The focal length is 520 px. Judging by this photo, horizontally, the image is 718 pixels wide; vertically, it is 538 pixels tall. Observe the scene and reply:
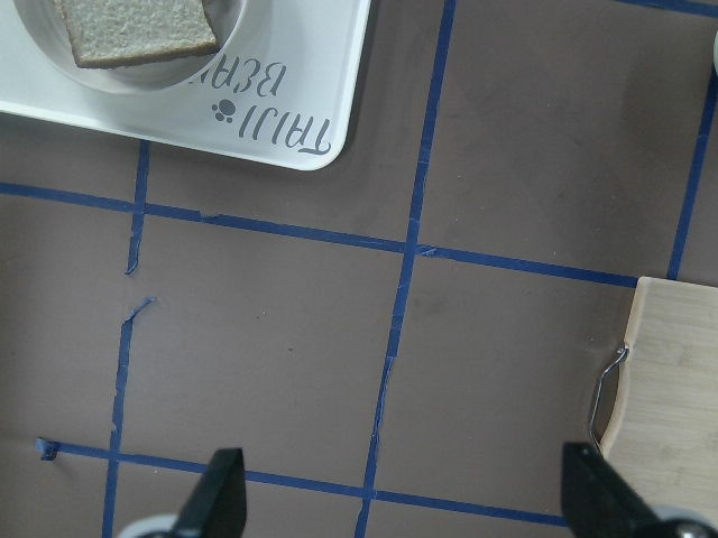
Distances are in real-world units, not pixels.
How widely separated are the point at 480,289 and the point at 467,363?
7.0 centimetres

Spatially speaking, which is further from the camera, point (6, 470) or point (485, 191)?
point (6, 470)

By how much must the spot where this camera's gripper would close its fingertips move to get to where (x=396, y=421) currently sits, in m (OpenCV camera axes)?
(0.019, 0.088, 0.330)

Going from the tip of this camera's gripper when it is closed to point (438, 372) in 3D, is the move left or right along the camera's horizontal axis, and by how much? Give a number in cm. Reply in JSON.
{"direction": "right", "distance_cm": 5.7}

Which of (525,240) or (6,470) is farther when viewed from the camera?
(6,470)

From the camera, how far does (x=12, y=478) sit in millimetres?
501

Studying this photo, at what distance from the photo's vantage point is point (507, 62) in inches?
17.55

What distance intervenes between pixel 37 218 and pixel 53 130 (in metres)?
0.08

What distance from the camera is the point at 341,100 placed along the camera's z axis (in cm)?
44.8

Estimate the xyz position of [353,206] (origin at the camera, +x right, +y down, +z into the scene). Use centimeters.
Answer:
(-1.0, -5.3, 46.3)

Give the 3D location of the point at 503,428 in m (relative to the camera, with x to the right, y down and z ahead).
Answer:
(0.130, 0.154, 0.488)

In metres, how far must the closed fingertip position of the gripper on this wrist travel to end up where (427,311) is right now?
0.32

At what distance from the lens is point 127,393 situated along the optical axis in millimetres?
486

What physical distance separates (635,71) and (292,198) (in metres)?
0.32

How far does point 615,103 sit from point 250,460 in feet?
1.52

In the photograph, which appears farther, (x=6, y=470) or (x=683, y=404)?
(x=6, y=470)

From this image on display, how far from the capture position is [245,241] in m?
0.47

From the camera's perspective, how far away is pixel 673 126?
0.45 m

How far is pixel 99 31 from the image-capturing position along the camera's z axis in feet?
1.28

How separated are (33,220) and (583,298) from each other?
0.50 metres

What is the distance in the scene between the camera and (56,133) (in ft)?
1.50

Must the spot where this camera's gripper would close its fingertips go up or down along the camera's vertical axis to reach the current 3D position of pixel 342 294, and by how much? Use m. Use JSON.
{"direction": "up", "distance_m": 0.034}

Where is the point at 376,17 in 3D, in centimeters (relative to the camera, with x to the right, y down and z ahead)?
(0.9, -21.2, 44.2)

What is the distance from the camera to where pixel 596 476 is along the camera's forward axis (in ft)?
0.41

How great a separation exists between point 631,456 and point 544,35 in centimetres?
38.1
